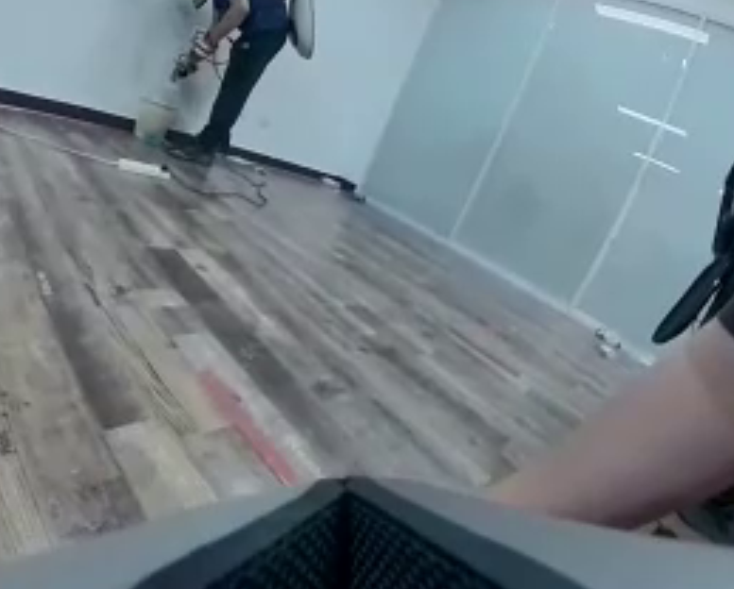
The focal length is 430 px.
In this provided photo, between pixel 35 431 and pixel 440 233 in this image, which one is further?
pixel 440 233

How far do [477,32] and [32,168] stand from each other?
342.1cm

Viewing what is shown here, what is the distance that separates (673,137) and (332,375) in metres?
2.922

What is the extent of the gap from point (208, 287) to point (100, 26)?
83.98 inches

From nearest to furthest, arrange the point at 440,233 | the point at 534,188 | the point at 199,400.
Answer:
1. the point at 199,400
2. the point at 534,188
3. the point at 440,233

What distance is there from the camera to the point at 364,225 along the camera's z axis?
2.652 meters

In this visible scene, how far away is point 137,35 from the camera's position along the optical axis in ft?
7.027

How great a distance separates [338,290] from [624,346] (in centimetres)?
229.3

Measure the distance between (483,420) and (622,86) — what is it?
2866mm

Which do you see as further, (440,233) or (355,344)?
(440,233)

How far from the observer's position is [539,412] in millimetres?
1179

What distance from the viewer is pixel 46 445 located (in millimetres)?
439

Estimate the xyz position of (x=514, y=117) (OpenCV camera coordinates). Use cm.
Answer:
(114.9, -135.8, 310.7)

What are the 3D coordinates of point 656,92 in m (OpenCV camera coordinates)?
(2.014, -1.375, 2.520)

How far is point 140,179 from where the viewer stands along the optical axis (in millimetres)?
1561

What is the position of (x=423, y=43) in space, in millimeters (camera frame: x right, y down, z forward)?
(534, -2249, 3523)

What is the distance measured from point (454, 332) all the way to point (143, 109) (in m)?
2.288

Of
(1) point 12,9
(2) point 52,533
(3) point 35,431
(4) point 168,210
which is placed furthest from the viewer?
(1) point 12,9

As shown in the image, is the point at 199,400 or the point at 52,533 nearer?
the point at 52,533

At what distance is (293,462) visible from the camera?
622mm

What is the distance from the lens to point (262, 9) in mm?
2069

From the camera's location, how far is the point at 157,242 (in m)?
1.108

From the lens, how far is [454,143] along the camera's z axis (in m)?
3.387
